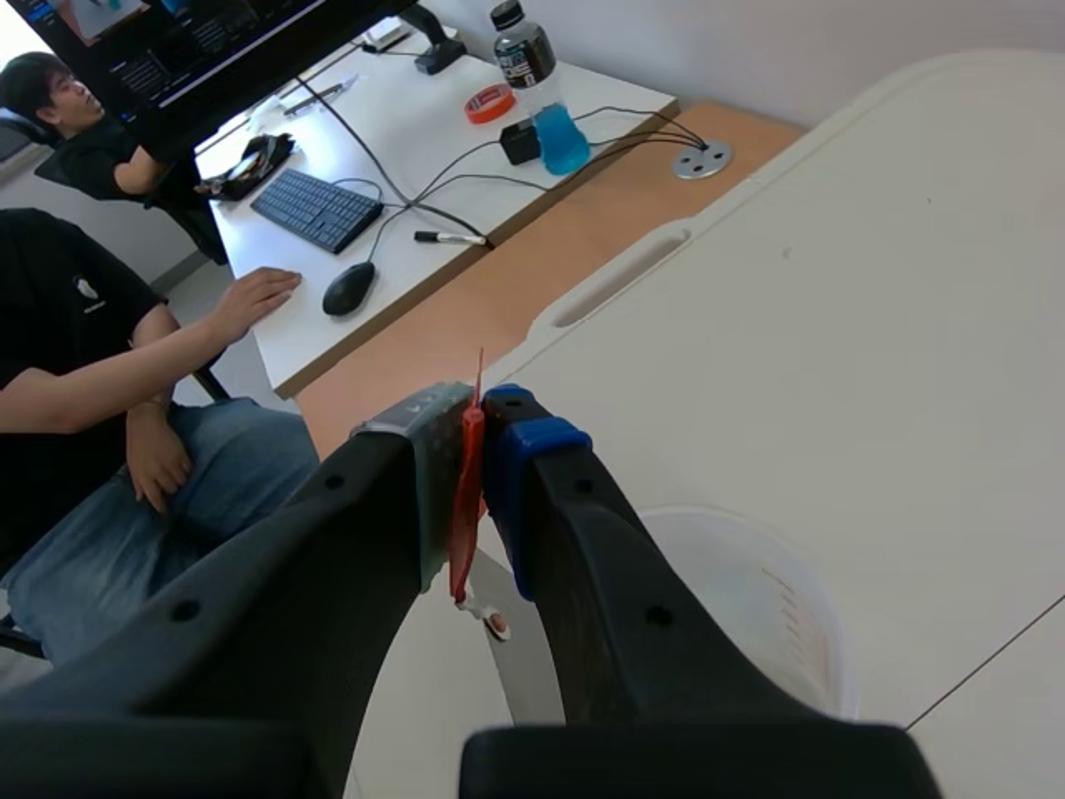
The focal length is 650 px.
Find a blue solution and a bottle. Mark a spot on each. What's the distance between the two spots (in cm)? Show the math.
Blue solution: pixel (563, 145), depth: about 92.1 cm
Bottle: pixel (526, 59), depth: about 81.6 cm
Difference across the image: about 8.6 cm
Depth difference = 92.1 - 81.6 = 10.5 cm
Total distance = sqrt(difference across the image^2 + depth difference^2) = sqrt(8.6^2 + 10.5^2) = 13.6 cm
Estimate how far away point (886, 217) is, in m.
0.352
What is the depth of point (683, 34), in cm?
88.0
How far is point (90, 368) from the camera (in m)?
0.999
